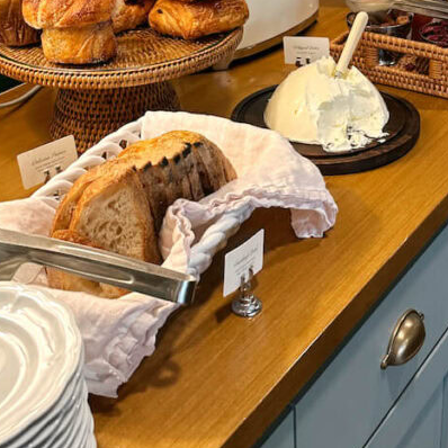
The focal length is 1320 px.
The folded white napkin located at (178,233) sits 4 ft from the camera.
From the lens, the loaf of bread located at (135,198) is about 4 ft away.
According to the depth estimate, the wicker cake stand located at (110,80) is 5 ft from the camera.
